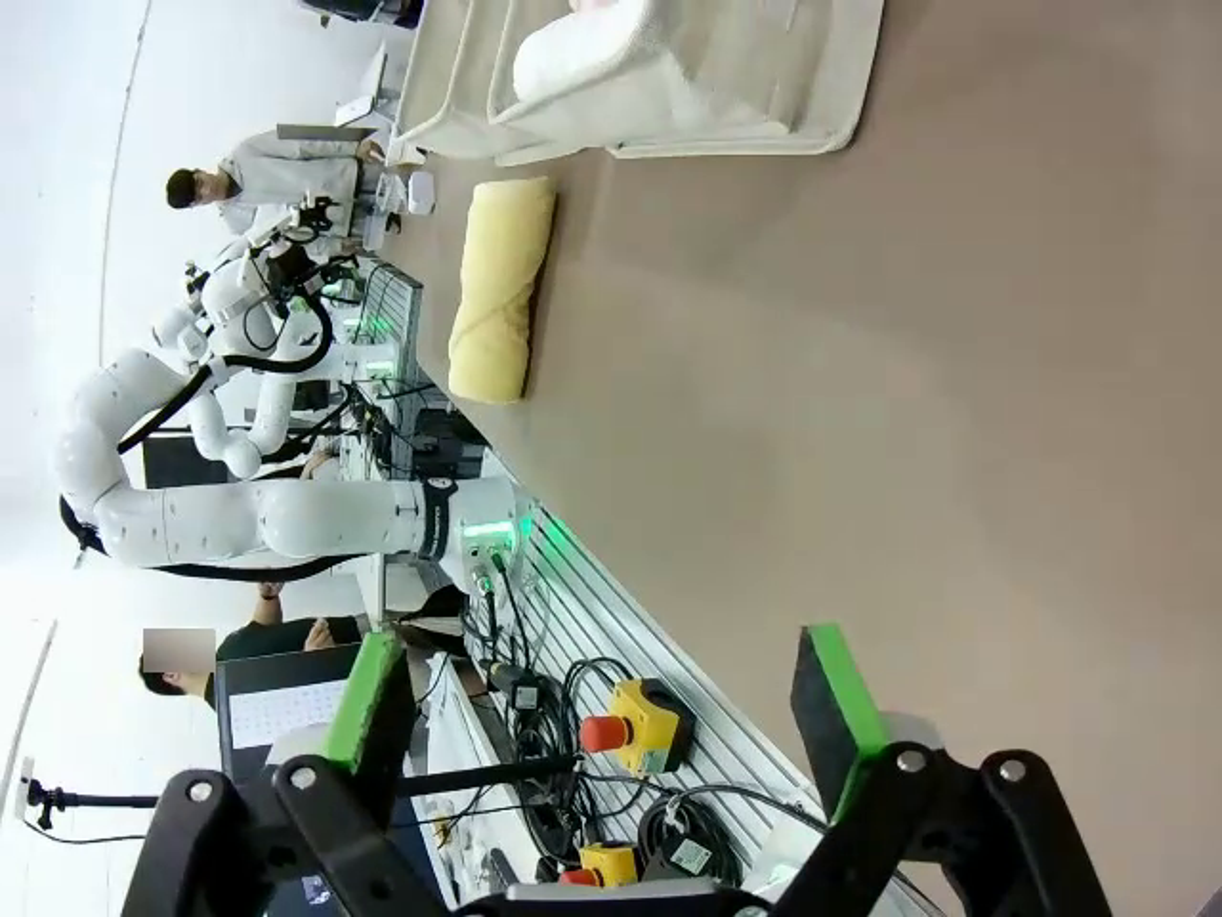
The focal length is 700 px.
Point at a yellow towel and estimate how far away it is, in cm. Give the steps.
Position in the image: (510, 211)
Edge pixels: (483, 400), (515, 180)
Span in the image = sqrt((515 - 483)^2 + (400 - 180)^2) = 222 px
Physical span ≈ 21.1 cm
Depth = focal length * physical span / span in the image = 700 * 21.1 / 222 = 66.5 cm
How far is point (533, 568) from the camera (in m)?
1.01
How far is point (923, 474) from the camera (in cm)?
28.8
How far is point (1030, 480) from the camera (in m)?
0.24
